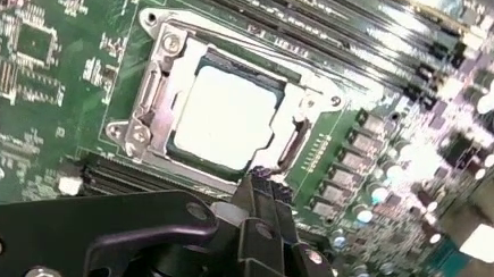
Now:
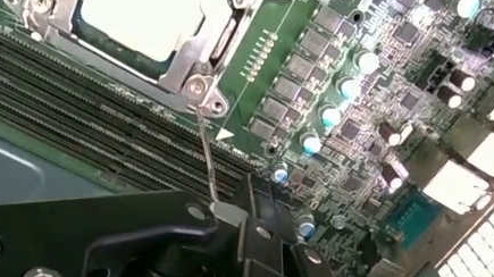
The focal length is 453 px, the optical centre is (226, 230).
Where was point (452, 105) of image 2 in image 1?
[478, 176]
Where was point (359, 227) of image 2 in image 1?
[404, 270]
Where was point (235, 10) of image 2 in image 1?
[297, 124]
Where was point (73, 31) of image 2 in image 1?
[167, 153]
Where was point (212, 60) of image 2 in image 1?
[280, 162]
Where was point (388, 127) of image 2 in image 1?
[425, 194]
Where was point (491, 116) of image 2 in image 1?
out of view
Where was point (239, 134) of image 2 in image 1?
[301, 212]
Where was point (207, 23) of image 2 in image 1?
[275, 138]
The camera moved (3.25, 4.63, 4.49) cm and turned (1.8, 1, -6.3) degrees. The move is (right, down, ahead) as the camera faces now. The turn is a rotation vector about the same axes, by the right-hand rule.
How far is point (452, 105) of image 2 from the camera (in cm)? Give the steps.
Same point in image 1: (478, 176)
Lens distortion: small
With the camera's turn undone = (478, 176) rotated by (-1.8, -1, 6.3) degrees = (471, 218)
Parallax in y = 218 - 105 = 113 px
Pixels from centre = 218 - 230 = -12 px
Depth = (focal length * move down - pixels from centre * move ahead) / parallax = (453 * 4.63 - (-12) * 4.49) / 113 = (2097.39 - (-53.88)) / 113 = 2151.27 / 113 = 19.0 cm
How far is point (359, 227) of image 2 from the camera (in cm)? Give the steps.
Same point in image 1: (404, 270)
Lens distortion: small
With the camera's turn undone = (404, 270) rotated by (-1.8, -1, 6.3) degrees = (389, 303)
Parallax in y = 303 - 227 = 76 px
Pixels from centre = 303 - 230 = 73 px
Depth = (focal length * move down - pixels from centre * move ahead) / parallax = (453 * 4.63 - 73 * 4.49) / 76 = (2097.39 - 327.77) / 76 = 1769.62 / 76 = 23.3 cm
